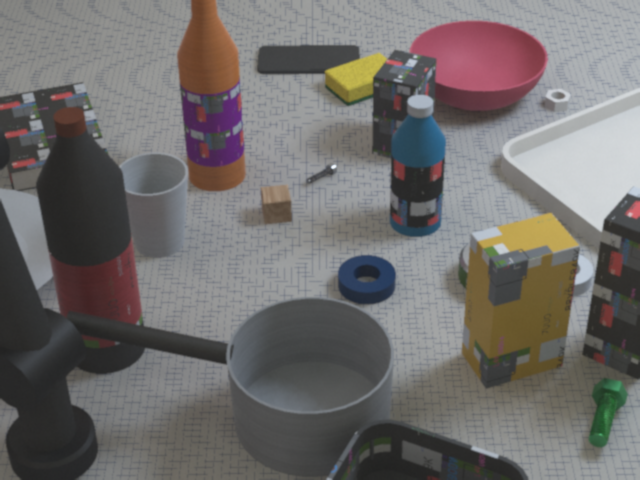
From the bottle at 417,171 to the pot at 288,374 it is 0.30 meters.
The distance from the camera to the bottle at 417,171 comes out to 1.51 meters.
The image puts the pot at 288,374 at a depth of 1.38 meters.
